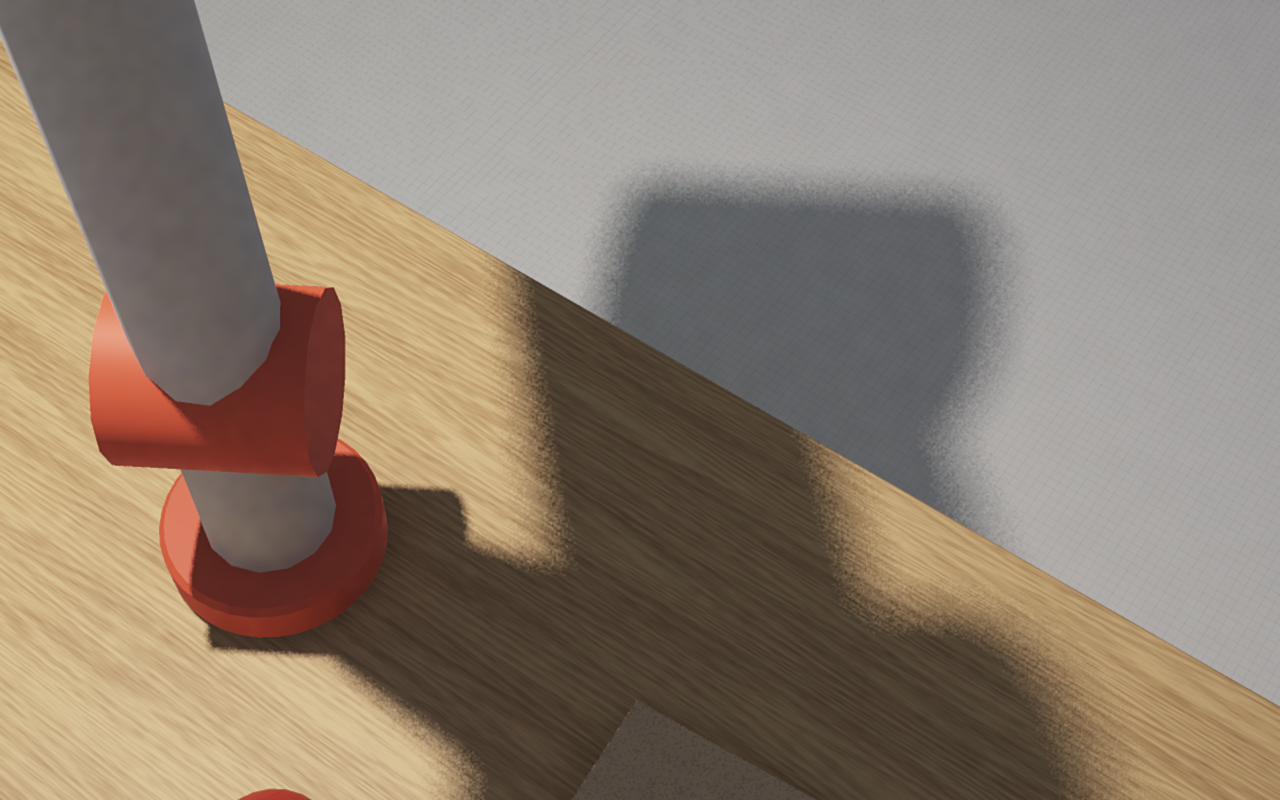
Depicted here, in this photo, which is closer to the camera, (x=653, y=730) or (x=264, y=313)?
(x=264, y=313)

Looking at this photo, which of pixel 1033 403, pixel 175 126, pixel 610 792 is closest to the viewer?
pixel 175 126

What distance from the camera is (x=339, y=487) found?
116.9 centimetres

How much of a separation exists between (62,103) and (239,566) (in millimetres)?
421

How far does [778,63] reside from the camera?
231.5 centimetres

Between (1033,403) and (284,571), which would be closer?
(284,571)

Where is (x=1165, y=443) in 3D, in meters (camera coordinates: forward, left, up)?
(1.994, -0.575, -0.048)

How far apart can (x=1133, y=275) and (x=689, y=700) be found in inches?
46.68

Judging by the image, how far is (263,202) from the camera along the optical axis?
1.347 metres

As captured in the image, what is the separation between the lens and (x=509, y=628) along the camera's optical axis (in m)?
1.151

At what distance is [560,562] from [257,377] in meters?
0.280

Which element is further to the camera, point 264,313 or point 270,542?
point 270,542

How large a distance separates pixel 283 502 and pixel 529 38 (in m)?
1.367

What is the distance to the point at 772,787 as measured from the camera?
106.8 centimetres

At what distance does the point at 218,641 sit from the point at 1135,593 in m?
1.078

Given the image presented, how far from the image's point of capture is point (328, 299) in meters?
1.022

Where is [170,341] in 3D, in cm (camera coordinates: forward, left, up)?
(93.0, 23.9, 3.0)

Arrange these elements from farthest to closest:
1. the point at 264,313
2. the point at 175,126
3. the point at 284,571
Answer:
the point at 284,571, the point at 264,313, the point at 175,126

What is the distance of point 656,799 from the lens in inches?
41.88

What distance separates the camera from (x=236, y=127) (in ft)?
4.556

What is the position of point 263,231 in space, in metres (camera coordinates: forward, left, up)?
(1.332, 0.275, 0.123)

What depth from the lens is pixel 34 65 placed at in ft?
2.518

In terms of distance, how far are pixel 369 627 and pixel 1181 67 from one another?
1.547m
